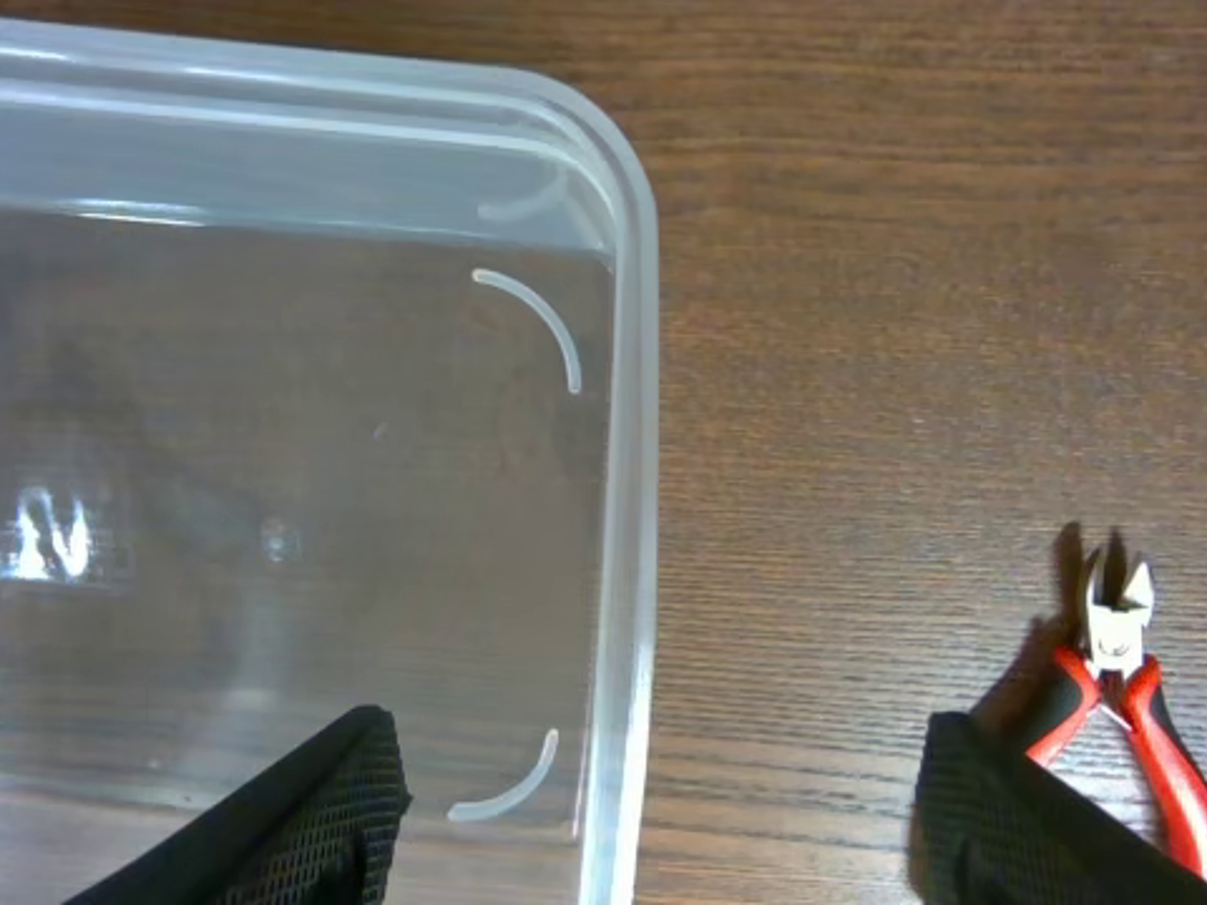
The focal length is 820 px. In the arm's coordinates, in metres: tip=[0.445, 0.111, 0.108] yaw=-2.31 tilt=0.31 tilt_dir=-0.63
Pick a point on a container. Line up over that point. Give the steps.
Container: at (260, 272)
Going straight down, the gripper lands at: (655, 687)
Gap right in the image ≈ -0.105 m
Gap up in the image ≈ 0.064 m
Image right, in the arm's axes = (cos(yaw), sin(yaw)) = (cos(-2.31), sin(-2.31)) = (-0.674, -0.739)
Image up, in the arm's axes = (-sin(yaw), cos(yaw)) = (0.739, -0.674)
Move = gap right × image right + gap up × image up = -0.105 × (-0.674, -0.739) + 0.064 × (0.739, -0.674) = (0.118, 0.034) m
Goal = tip + move = (0.445, 0.111) + (0.118, 0.034) = (0.563, 0.145) m
Distance to move = √(0.118² + 0.034²) = 0.123 m
Lined up before the move (within 0.02 m)? 0.123 ≥ 0.02, so no
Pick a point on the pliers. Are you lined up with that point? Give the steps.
Pliers: at (1102, 669)
Going straight down, the gripper lands at: (655, 687)
Gap right in the image ≈ 0.108 m
Gap up in the image ≈ -0.032 m, after correcting for the viewing angle (in raw pixels, the point is above the landing spot)
Image right, in the arm's axes = (cos(yaw), sin(yaw)) = (cos(-2.31), sin(-2.31)) = (-0.674, -0.739)
Image up, in the arm's axes = (-sin(yaw), cos(yaw)) = (0.739, -0.674)
Move = gap right × image right + gap up × image up = 0.108 × (-0.674, -0.739) + (-0.032) × (0.739, -0.674) = (-0.096, -0.058) m
Goal = tip + move = (0.445, 0.111) + (-0.096, -0.058) = (0.349, 0.053) m
Distance to move = √((-0.096)² + (-0.058)²) = 0.112 m
Lined up (within 0.02 m)? 0.112 ≥ 0.02, so no
